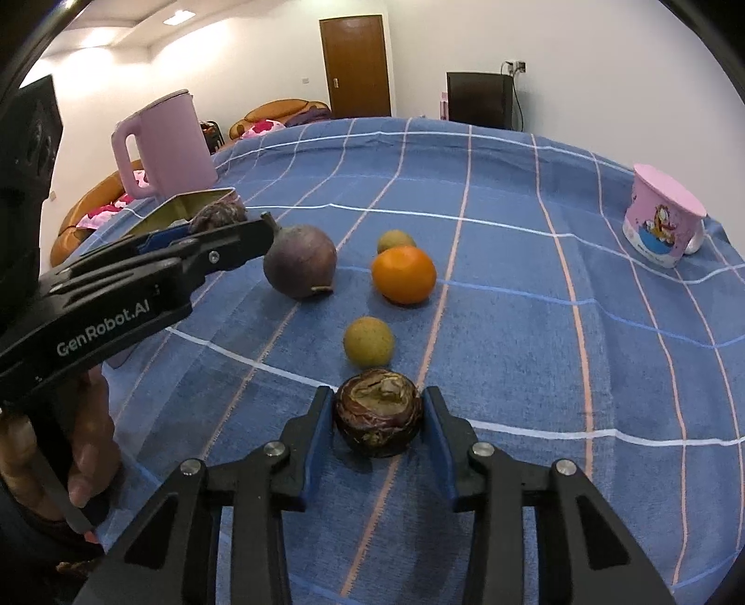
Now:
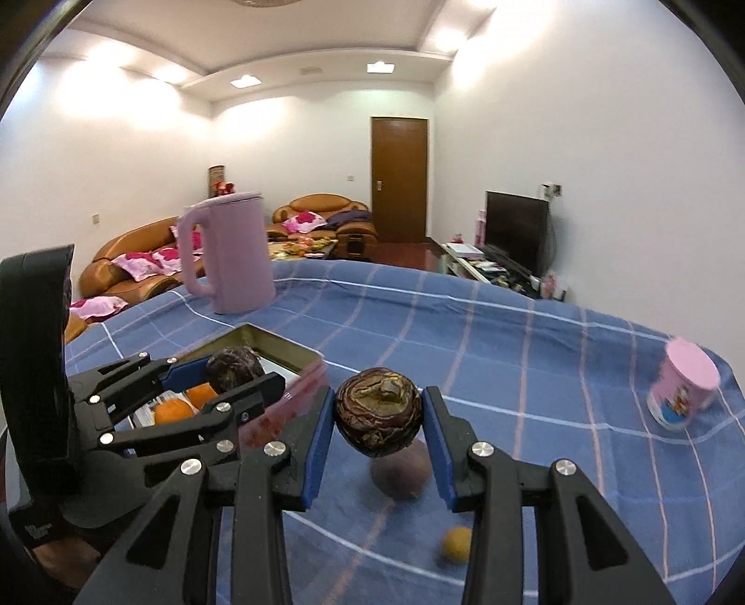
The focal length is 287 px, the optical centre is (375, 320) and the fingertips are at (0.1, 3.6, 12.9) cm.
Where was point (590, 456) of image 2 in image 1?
[554, 260]
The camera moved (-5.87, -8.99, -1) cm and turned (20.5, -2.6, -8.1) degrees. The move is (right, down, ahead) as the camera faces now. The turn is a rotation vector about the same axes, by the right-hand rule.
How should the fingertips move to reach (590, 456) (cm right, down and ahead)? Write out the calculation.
Same point in image 1: (554, 260)
Lens distortion: too large to triangulate
Estimated depth ≈ 19.3 cm
Right of the camera ≈ 20.7 cm
Down from the camera ≈ 13.1 cm
Offset = (right, down, depth) - fingertips = (20.7, 13.1, 19.3) - (0.1, 3.6, 12.9) = (20.6, 9.5, 6.4) cm
Between the fingers? no
